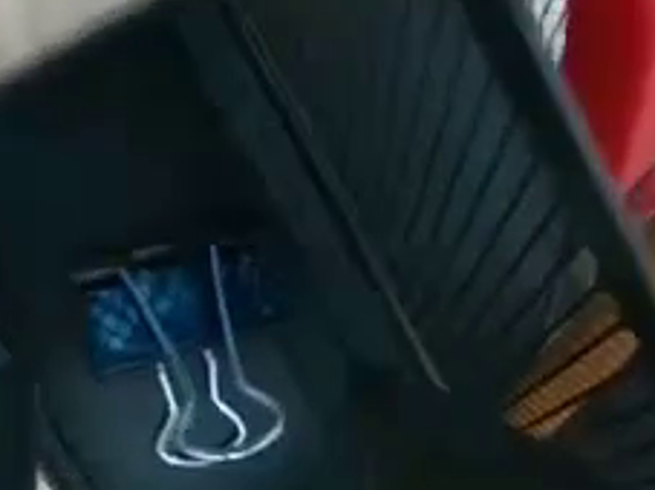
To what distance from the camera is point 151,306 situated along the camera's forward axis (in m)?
0.161

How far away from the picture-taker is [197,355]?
166mm

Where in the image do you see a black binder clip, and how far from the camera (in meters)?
(200, 361), 0.166 meters

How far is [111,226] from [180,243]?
0.49 inches

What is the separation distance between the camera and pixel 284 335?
0.562 feet

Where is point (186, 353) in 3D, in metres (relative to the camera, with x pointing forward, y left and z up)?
(0.165, 0.025, -0.019)

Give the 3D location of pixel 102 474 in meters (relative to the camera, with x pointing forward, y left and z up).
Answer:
(0.163, 0.040, -0.041)

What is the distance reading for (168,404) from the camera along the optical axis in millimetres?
166

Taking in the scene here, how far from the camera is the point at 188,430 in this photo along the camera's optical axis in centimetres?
16.8

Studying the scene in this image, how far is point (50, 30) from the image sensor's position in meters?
0.152

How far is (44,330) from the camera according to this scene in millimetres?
156

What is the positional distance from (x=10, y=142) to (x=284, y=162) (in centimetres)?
4.7

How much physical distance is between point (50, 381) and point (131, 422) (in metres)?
0.016

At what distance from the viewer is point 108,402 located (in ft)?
0.531
